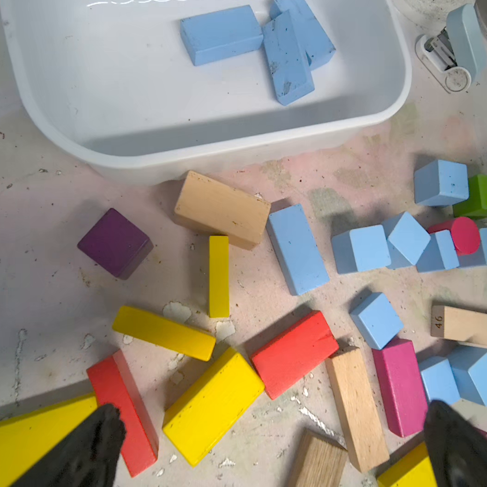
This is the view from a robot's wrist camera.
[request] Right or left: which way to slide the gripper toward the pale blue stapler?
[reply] right
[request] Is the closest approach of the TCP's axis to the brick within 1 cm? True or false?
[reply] false
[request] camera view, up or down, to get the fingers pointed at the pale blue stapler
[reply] up
